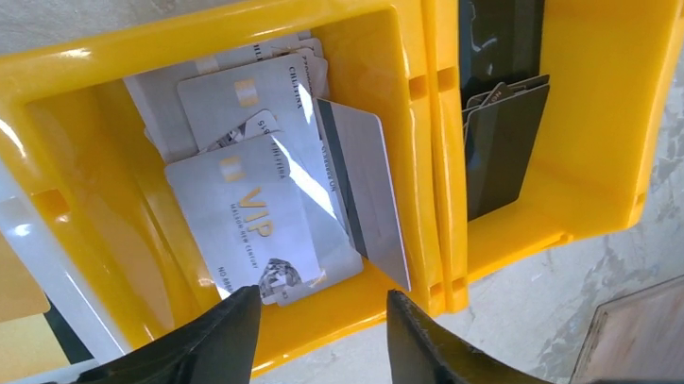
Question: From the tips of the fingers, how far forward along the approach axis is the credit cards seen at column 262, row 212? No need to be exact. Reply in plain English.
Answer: Close to 58 mm.

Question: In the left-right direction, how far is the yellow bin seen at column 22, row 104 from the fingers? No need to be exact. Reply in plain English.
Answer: Roughly 68 mm left for the yellow bin seen at column 22, row 104.

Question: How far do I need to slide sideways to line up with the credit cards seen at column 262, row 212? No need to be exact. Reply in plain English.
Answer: Best guess: 32 mm left.

